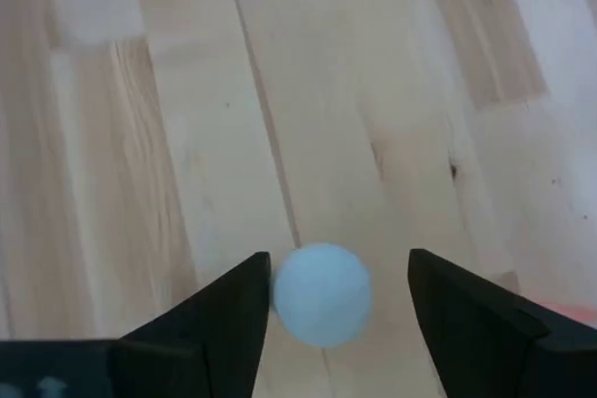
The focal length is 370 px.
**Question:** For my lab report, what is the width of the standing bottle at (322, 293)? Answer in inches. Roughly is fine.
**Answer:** 1 inch

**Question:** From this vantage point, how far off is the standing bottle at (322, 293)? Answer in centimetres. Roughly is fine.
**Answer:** 9 centimetres

